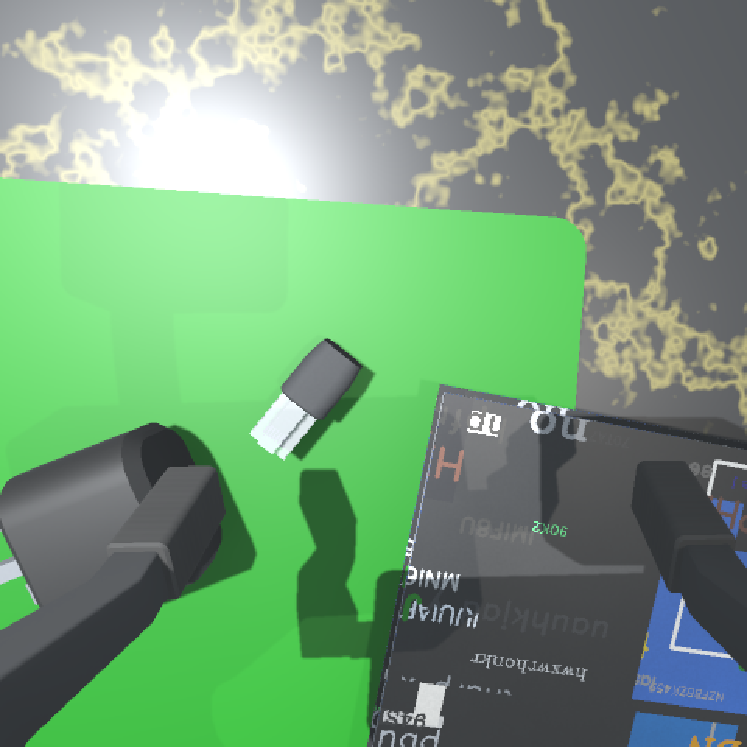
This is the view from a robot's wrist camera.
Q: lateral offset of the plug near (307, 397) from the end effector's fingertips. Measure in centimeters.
Roughly 3.3 centimeters to the left for the plug near (307, 397).

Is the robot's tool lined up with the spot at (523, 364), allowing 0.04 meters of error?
yes

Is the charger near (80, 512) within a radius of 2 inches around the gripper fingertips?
no

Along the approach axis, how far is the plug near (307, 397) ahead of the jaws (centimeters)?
4.2 centimeters more.

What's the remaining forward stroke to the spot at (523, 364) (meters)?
Around 0.063 meters forward.

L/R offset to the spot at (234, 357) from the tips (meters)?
My estimate is 0.057 meters to the left.

